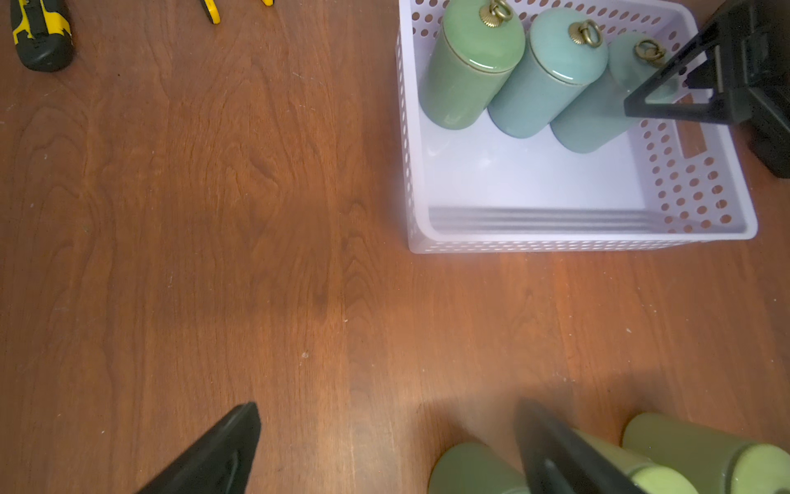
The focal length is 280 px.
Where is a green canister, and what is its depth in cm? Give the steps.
Location: (478, 50)
Edges: (433, 50), (509, 76)
Size in pixels = sqrt((509 - 433)**2 + (76 - 50)**2) = 80 px
Physical size ~ 7.3 cm
Depth = focal length * physical size / size in pixels = 280 * 7.3 / 80 = 25.6 cm
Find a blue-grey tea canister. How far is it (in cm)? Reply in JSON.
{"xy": [593, 120], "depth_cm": 30.2}
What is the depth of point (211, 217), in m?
0.26
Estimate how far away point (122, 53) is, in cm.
27.3
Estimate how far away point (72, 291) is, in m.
0.23
